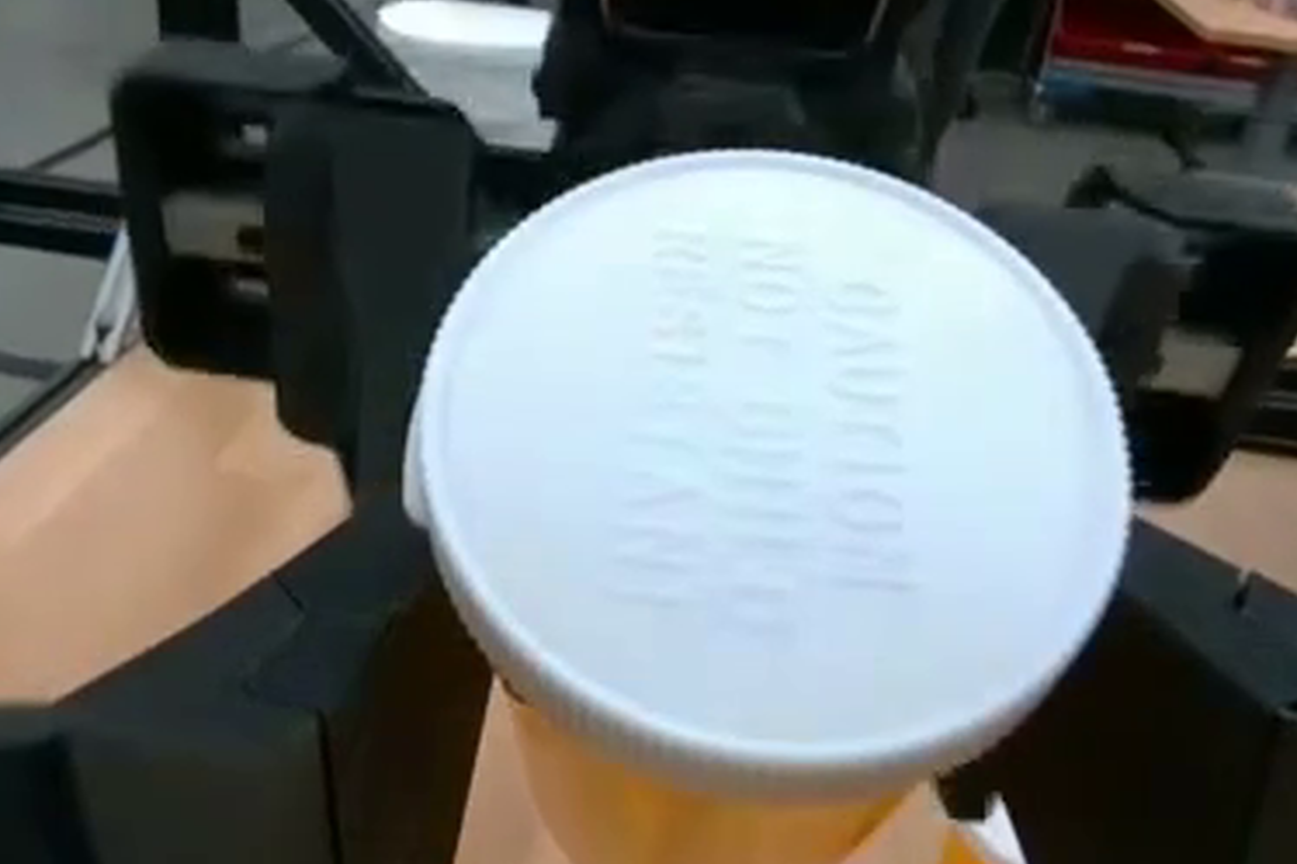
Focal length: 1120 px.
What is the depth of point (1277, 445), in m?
0.597
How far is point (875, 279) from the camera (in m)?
0.073
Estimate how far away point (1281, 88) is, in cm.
250.4
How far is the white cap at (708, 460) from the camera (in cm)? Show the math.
Real size ≈ 4.2 cm
Endpoints: (423, 389), (1119, 564)
Size in pixels = √((1119 - 423)² + (564 - 389)²) = 718 px
Distance from the camera = focal length × real size / size in pixels = 1120 × 4.2 / 718 = 6.6 cm
